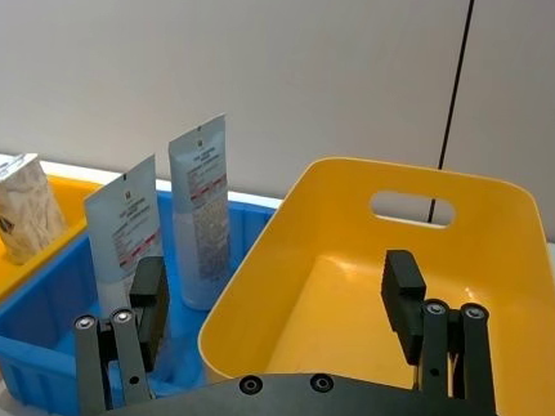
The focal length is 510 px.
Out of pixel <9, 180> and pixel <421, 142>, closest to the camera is pixel <9, 180>.
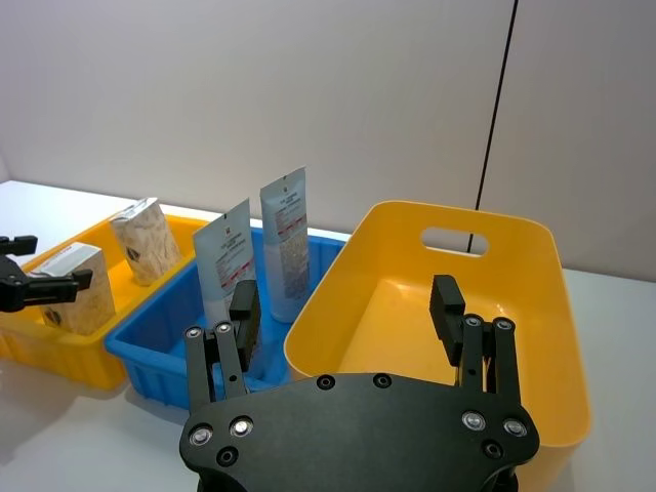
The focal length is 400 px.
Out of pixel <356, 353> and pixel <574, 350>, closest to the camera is pixel <574, 350>.
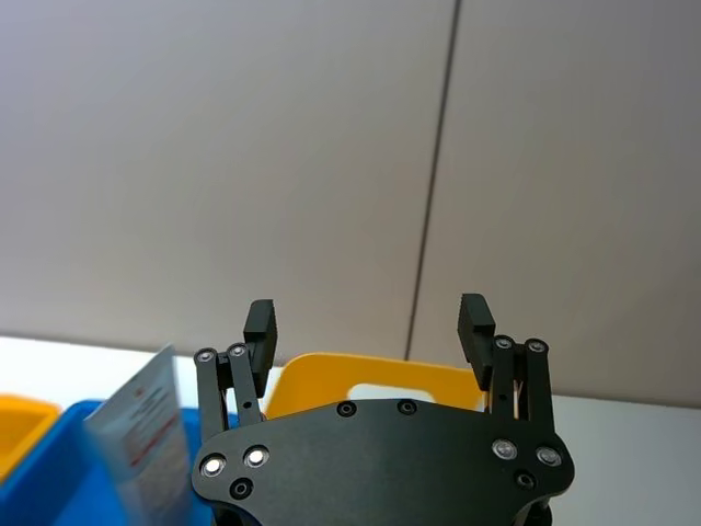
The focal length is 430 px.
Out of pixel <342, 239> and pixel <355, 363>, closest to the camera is pixel <355, 363>.
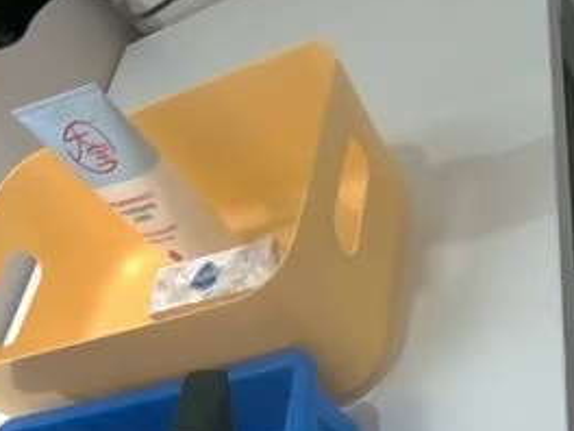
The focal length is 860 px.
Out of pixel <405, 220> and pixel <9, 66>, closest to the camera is pixel <405, 220>.
